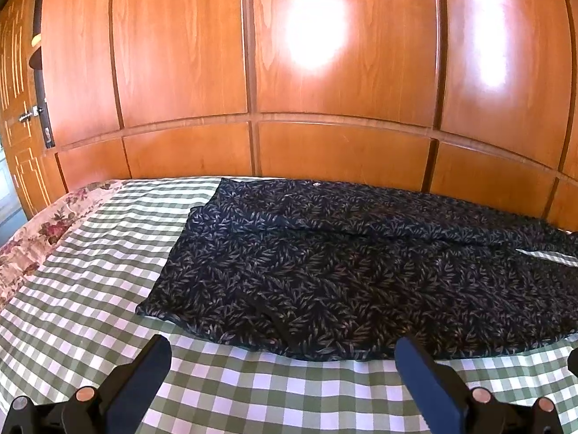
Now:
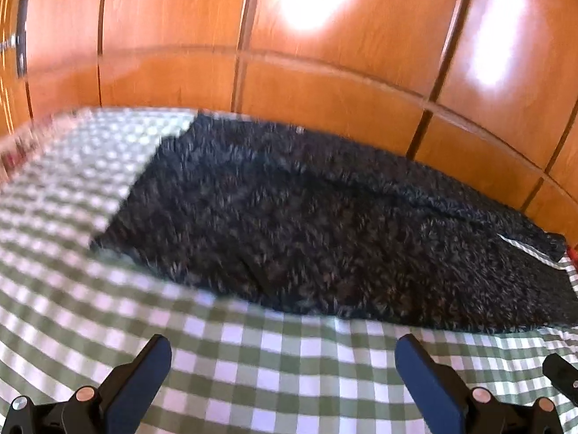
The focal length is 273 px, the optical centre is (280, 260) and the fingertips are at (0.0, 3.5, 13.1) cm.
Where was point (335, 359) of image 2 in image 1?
[353, 396]
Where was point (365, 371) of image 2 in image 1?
[380, 405]
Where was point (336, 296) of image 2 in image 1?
[353, 341]
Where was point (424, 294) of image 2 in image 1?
[440, 328]
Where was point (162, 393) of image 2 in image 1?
[203, 430]
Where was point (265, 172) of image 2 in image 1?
[286, 233]
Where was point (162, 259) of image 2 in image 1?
[200, 322]
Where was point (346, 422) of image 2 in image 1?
out of view
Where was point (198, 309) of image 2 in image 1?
[233, 363]
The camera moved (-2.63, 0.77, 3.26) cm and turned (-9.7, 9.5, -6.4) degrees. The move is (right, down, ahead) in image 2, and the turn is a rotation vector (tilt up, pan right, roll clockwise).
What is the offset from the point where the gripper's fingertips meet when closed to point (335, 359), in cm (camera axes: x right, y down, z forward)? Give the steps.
In image 1: (353, 396)
Lens distortion: too large to triangulate
Estimated depth ~ 18.9 cm
Right of the camera ~ 4.1 cm
Down from the camera ~ 7.3 cm
Offset = (right, down, depth) - fingertips = (4.1, 7.3, 18.9) - (0.0, 3.5, 13.1) = (4.1, 3.8, 5.8) cm
If I closed now, would that point be between the fingertips? no
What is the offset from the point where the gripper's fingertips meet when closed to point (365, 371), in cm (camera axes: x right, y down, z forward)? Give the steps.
In image 1: (380, 405)
Lens distortion: too large to triangulate
Estimated depth ~ 18.6 cm
Right of the camera ~ 6.3 cm
Down from the camera ~ 8.3 cm
Offset = (right, down, depth) - fingertips = (6.3, 8.3, 18.6) - (0.0, 3.5, 13.1) = (6.3, 4.8, 5.5) cm
If I closed now, would that point be between the fingertips? no
